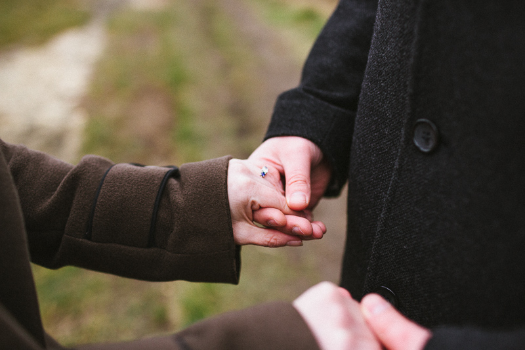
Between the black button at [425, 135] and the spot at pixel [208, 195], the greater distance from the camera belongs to the spot at pixel [208, 195].
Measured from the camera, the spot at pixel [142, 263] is 19.6 inches away.
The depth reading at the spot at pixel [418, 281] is 16.0 inches.
